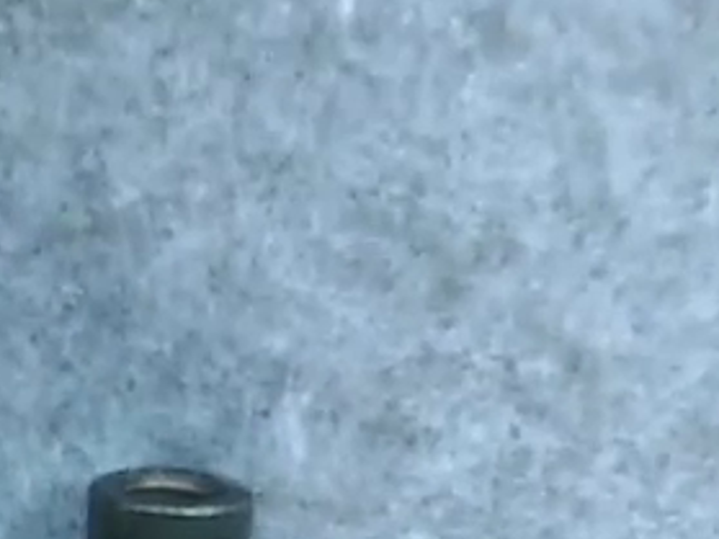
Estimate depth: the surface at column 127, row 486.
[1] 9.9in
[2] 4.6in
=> 2
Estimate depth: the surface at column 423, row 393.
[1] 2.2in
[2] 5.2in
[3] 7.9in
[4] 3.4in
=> 2
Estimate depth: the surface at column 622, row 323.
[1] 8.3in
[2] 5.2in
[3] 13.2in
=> 2
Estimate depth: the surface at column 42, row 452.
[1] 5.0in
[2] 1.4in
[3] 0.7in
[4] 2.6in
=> 1
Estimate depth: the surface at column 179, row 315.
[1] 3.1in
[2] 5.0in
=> 2
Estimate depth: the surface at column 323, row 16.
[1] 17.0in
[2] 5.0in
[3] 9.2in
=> 2
